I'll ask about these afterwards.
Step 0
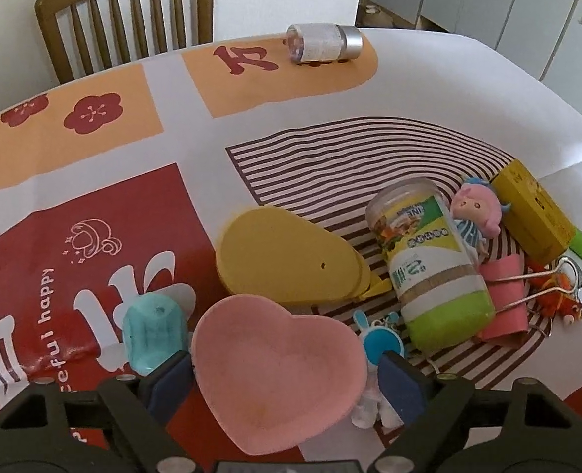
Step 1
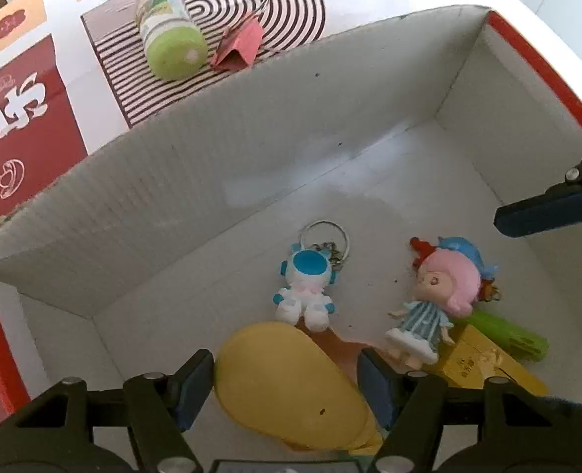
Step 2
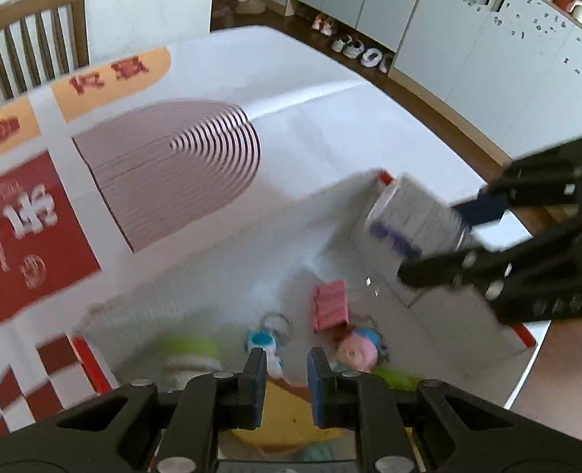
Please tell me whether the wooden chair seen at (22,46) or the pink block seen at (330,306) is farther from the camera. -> wooden chair
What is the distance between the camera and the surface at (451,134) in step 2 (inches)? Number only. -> 76.9
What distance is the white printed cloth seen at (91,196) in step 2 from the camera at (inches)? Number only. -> 14.9
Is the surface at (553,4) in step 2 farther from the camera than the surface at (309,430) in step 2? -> Yes.
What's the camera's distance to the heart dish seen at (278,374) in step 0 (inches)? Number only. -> 5.9
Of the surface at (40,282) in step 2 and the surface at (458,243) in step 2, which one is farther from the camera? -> surface at (40,282) in step 2
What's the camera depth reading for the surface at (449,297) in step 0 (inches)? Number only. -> 6.1
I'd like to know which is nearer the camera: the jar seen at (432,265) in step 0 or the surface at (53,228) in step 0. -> jar seen at (432,265) in step 0
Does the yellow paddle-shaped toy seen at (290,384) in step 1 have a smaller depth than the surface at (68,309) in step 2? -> Yes.
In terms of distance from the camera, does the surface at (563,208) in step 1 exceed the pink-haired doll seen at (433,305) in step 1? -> No.
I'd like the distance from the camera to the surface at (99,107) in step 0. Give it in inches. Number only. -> 11.1
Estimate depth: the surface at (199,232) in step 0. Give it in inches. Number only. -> 8.2
